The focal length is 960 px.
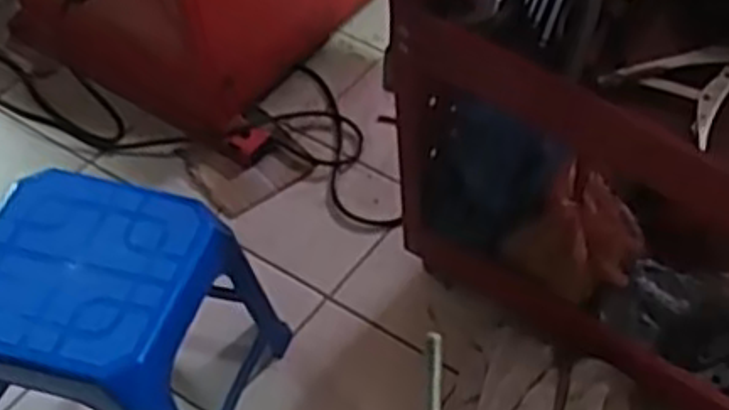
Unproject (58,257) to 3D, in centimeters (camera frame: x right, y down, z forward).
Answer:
(-28.5, 5.1, 93.7)

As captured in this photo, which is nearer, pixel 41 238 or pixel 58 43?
pixel 41 238

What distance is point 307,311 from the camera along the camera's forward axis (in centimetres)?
119.4

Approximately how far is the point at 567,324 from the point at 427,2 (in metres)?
0.396

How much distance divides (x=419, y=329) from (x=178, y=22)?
19.61 inches

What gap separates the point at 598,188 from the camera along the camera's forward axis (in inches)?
43.43

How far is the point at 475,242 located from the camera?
108.6 cm

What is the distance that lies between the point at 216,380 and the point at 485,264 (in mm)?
341

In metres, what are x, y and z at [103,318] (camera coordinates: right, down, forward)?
(-0.231, 0.102, 0.884)

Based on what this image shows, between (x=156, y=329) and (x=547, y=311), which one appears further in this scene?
(x=547, y=311)

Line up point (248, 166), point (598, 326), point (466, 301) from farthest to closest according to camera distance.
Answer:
point (248, 166)
point (466, 301)
point (598, 326)

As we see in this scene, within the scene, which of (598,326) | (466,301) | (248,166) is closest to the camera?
(598,326)

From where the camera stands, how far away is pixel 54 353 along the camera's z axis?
0.865 metres

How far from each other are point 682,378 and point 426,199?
0.343 m

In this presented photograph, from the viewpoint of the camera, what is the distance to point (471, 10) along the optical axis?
0.938 metres

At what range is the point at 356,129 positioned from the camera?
141.2 cm

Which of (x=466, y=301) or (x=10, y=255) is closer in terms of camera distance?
(x=10, y=255)

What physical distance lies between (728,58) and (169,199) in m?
0.560

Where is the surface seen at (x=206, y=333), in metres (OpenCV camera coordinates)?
(-0.182, 0.151, 1.139)

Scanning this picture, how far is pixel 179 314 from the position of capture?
899 millimetres

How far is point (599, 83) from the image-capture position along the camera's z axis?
2.858ft

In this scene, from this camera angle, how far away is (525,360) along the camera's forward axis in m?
1.019

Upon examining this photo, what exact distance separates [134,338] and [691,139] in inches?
20.51
